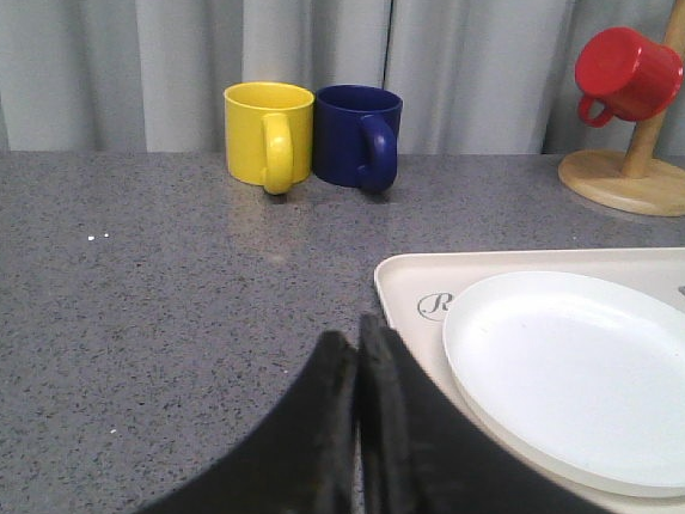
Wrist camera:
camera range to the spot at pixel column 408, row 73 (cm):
62.4
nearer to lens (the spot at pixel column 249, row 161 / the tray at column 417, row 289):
tray at column 417, row 289
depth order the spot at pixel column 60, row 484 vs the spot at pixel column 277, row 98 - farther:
spot at pixel column 277, row 98
